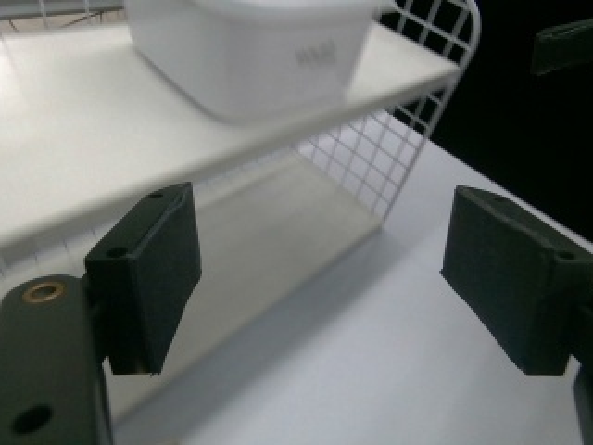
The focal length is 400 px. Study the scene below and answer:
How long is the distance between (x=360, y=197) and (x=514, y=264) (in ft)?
1.389

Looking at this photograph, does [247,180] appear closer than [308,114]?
No

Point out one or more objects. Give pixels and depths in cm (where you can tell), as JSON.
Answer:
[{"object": "white lidded plastic box", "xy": [256, 52], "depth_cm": 19.6}, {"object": "white wire shelf", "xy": [41, 139]}]

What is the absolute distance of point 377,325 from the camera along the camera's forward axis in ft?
1.248

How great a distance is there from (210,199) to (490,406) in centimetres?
32.9

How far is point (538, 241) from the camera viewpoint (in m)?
0.077

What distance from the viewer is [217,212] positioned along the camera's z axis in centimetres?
41.8

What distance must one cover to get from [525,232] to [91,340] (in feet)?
0.265

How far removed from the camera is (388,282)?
1.374ft

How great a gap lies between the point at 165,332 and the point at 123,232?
2.3cm

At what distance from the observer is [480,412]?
13.46 inches

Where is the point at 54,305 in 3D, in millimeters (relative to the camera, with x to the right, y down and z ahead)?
(-40, 14, 66)

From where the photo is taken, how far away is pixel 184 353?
312mm

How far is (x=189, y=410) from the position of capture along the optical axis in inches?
11.65

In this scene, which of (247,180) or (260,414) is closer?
(260,414)

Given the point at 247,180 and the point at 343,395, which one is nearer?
the point at 343,395

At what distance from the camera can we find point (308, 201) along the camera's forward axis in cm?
45.9

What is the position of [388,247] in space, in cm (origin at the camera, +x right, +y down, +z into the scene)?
(10.3, 2.8, 45.4)
